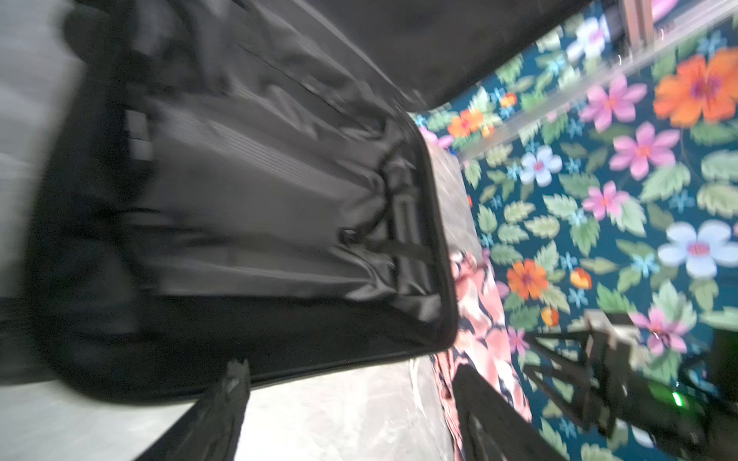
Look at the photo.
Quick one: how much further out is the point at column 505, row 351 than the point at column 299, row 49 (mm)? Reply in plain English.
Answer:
The range offset of the point at column 505, row 351 beyond the point at column 299, row 49 is 244 millimetres.
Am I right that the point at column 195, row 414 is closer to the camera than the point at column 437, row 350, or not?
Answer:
Yes.
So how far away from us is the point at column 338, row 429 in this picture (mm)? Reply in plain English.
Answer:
The scene depth at the point at column 338, row 429 is 291 millimetres.
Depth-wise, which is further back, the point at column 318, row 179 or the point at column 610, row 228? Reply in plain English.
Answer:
Comparing how far the point at column 318, row 179 and the point at column 610, row 228 are from the camera, the farther is the point at column 610, row 228.
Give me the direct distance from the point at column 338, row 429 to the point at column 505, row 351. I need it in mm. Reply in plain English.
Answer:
The Euclidean distance from the point at column 338, row 429 to the point at column 505, row 351 measures 411 millimetres.
